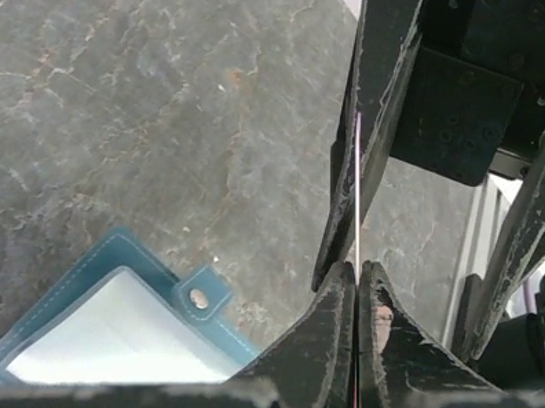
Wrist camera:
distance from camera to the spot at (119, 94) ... 35 cm
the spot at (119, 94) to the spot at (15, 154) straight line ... 8 cm
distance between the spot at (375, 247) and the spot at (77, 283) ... 27 cm
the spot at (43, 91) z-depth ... 32 cm
